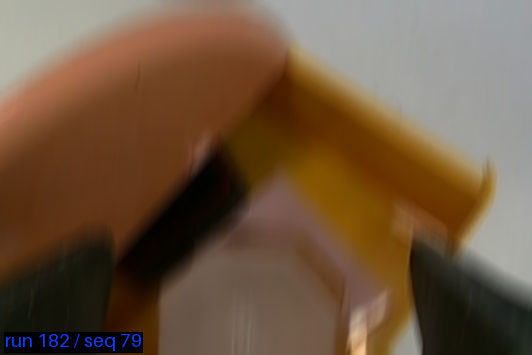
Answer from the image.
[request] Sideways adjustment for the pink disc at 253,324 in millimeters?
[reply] Left by 4 millimetres
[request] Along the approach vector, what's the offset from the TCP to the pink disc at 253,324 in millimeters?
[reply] 15 millimetres
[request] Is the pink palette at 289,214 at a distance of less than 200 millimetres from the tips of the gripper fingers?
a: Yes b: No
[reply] a
